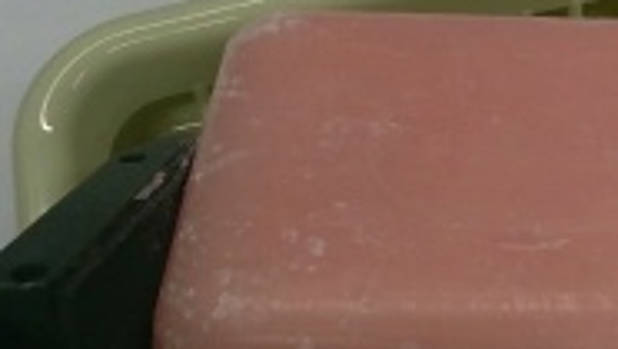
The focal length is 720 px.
| point [1, 21] depth value | 16.1 centimetres |
| point [98, 330] camera distance | 7.2 centimetres |
| point [403, 324] depth from viewpoint | 6.7 centimetres |
| the pale green soap dish at pixel [81, 91] or point [101, 187] farther away | the pale green soap dish at pixel [81, 91] |
| measured distance the pale green soap dish at pixel [81, 91] to point [277, 304] | 6.2 centimetres |
| dist point [1, 21] to point [101, 187] | 9.3 centimetres |
| viewer distance to point [277, 304] | 7.0 centimetres |
| spatial distance point [270, 78] to point [98, 330] | 3.3 centimetres |
